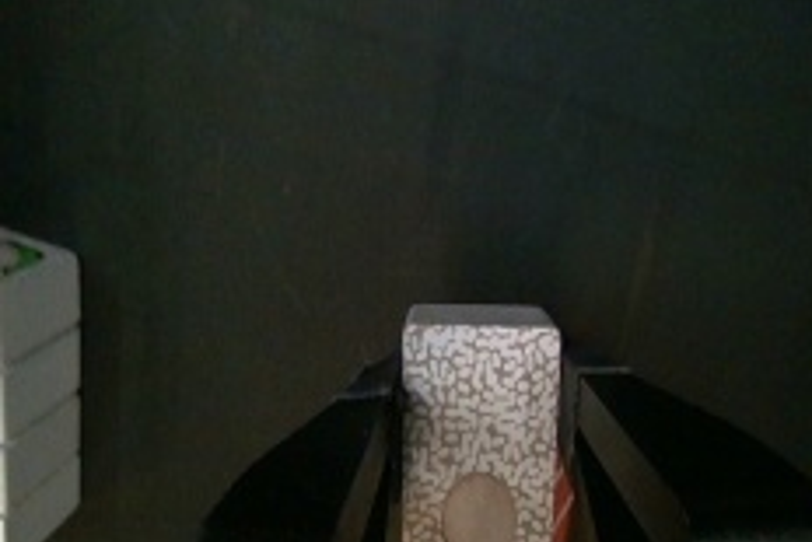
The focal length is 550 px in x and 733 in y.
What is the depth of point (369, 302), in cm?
19.2
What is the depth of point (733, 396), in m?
0.174
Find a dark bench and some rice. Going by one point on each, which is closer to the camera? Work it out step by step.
Dark bench: at (456, 106), depth: about 17.1 cm
Rice: at (477, 491), depth: about 12.6 cm
Comparison: 12.6 < 17.1
Closer to the camera: rice
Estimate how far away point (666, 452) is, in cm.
8.6
